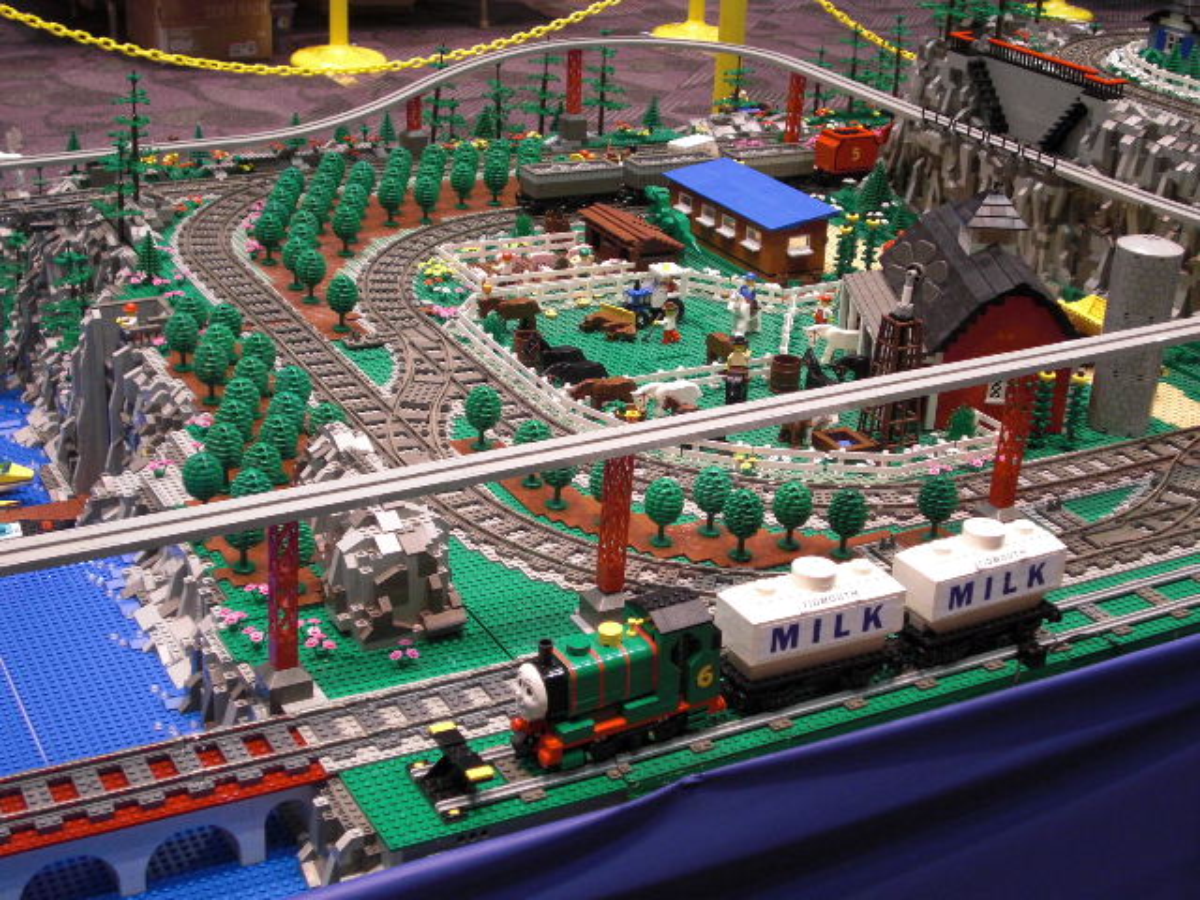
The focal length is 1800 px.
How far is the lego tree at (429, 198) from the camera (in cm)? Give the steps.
Opposite edges: (429, 173), (424, 223)
Actual size ≈ 6.4 cm
Size in the image = √((429 - 424)² + (223 - 173)²) = 50 px
Depth = focal length × actual size / size in the image = 1800 × 6.4 / 50 = 230.4 cm
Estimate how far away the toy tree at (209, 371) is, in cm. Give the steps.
Opposite edges: (219, 343), (205, 402)
Actual size ≈ 5.8 cm
Size in the image = √((219 - 205)² + (402 - 343)²) = 61 px
Depth = focal length × actual size / size in the image = 1800 × 5.8 / 61 = 171.1 cm
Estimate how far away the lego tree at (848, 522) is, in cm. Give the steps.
Opposite edges: (846, 487), (846, 557)
Actual size ≈ 5.7 cm
Size in the image = 557 - 487 = 70 px
Depth = focal length × actual size / size in the image = 1800 × 5.7 / 70 = 146.6 cm
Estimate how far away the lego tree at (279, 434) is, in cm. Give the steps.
Opposite edges: (283, 415), (283, 458)
Actual size ≈ 3.8 cm
Size in the image = 458 - 415 = 43 px
Depth = focal length × actual size / size in the image = 1800 × 3.8 / 43 = 159.1 cm
